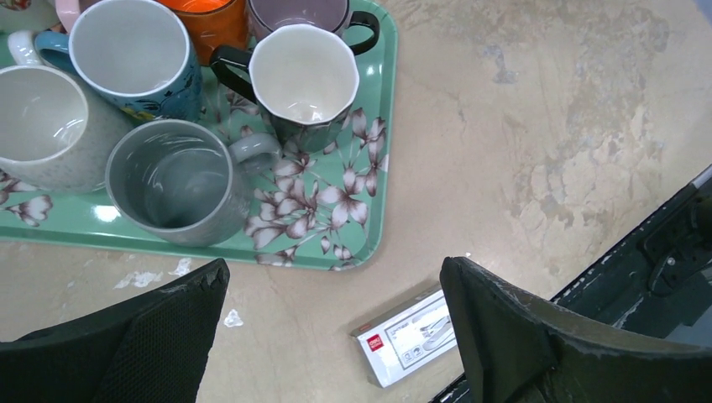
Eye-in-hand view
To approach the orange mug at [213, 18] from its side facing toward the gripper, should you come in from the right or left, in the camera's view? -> Right
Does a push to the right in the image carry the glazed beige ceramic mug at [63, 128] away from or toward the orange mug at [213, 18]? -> Toward
